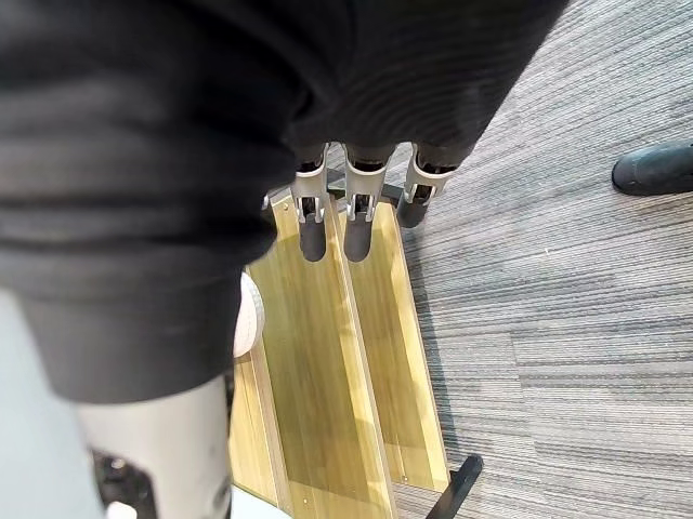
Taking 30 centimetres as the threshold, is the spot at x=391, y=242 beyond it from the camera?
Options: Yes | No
Yes
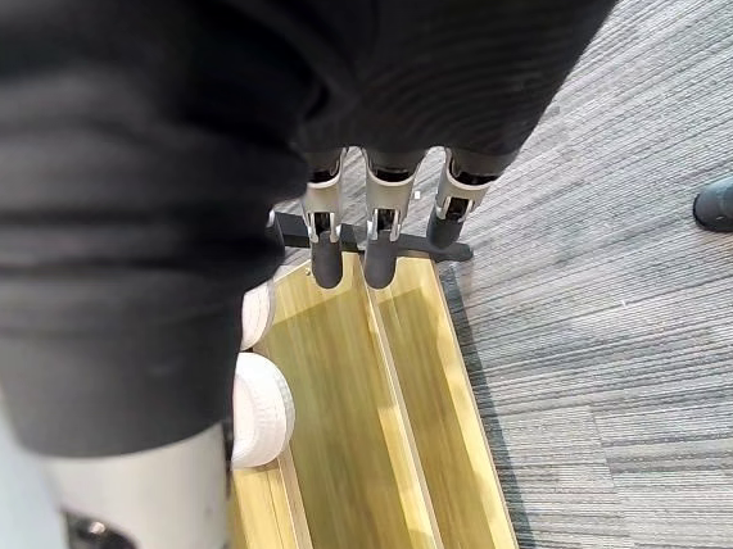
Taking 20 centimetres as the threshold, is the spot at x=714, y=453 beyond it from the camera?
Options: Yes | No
Yes
